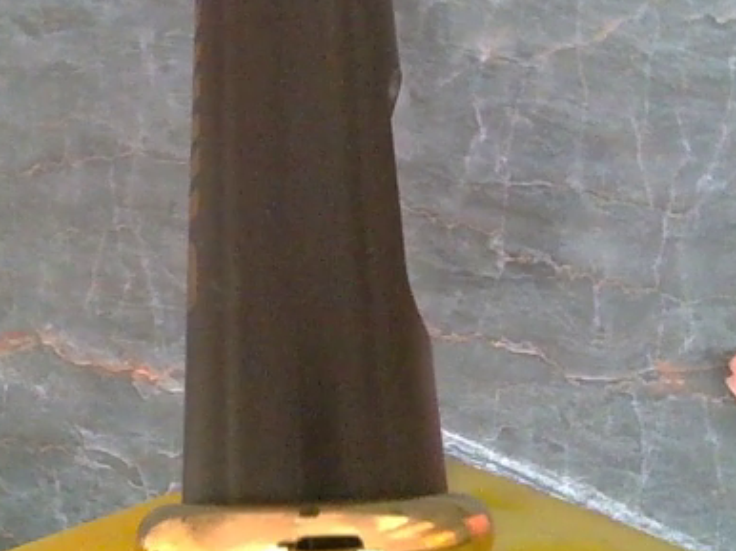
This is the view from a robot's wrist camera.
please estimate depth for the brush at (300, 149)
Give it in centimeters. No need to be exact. Looks like 7 cm.
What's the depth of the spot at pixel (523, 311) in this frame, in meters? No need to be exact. Approximately 0.22 m.
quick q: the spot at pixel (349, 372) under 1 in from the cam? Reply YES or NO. NO
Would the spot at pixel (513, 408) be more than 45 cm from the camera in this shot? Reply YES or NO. NO
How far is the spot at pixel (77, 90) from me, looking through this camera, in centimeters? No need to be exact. It's 23 cm away.
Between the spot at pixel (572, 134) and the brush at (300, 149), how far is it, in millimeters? They're about 161 mm apart.
